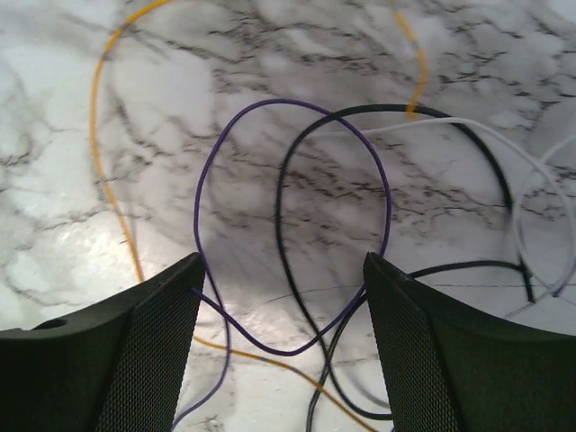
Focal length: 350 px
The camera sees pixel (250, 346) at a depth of 6.4 inches.
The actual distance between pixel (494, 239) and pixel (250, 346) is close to 4.6 inches.
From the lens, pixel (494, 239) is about 5.9 inches away.
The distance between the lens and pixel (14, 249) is 6.1 inches.
